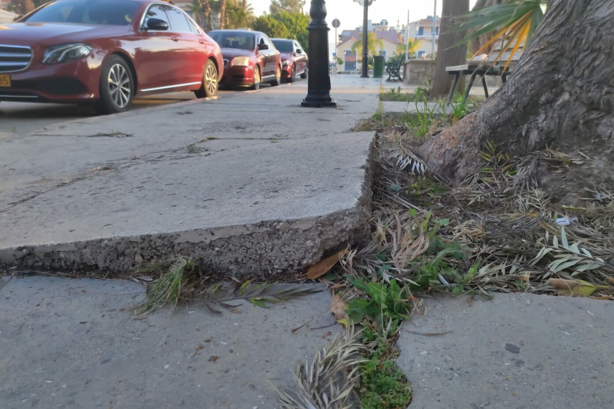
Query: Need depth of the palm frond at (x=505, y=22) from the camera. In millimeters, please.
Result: 4528 mm
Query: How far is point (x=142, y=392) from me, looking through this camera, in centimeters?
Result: 262.1 cm
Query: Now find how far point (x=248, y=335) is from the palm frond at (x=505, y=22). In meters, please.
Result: 2.886 m
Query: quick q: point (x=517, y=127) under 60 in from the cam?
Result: nope
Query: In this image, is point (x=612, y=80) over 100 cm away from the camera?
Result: yep
